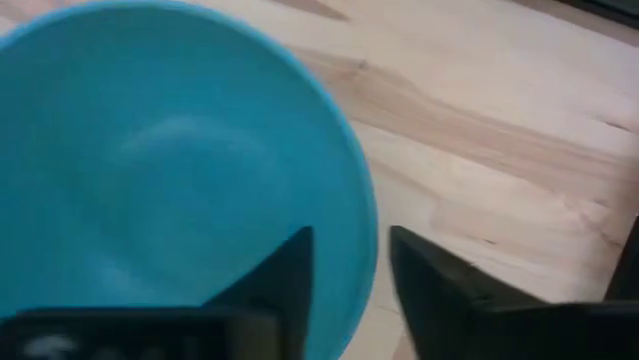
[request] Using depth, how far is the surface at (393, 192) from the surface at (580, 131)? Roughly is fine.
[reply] 0.11 meters.
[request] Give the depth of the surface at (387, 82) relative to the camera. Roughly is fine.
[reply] 0.18 meters.
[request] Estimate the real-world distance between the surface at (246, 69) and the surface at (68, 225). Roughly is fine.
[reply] 0.10 meters.
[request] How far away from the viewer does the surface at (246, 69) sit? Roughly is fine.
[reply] 0.13 meters.
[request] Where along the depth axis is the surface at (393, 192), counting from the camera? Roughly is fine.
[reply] 0.18 meters.
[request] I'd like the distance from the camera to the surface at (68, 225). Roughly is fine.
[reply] 0.14 meters.
